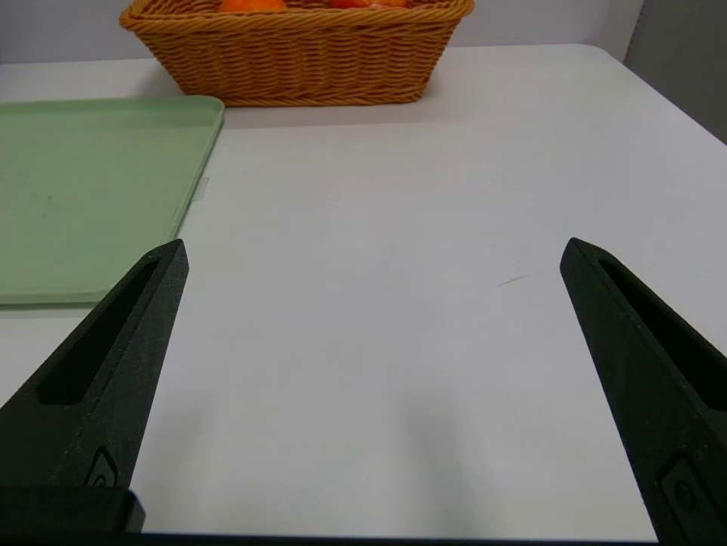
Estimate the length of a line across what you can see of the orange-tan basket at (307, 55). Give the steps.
Physical size ≈ 24.3 cm
Edges: (153, 53), (441, 53)
Apparent size = 441 − 153 = 288 px
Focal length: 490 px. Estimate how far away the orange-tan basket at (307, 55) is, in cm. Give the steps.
Depth = focal length × physical size ÷ apparent size = 490 × 24.3 ÷ 288 = 41.3 cm
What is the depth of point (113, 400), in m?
0.078
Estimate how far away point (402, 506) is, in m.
0.181
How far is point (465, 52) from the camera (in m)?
0.555
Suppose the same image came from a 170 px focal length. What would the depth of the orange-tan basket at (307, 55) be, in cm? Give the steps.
Depth = focal length × physical size ÷ apparent size = 170 × 24.3 ÷ 288 = 14.3 cm
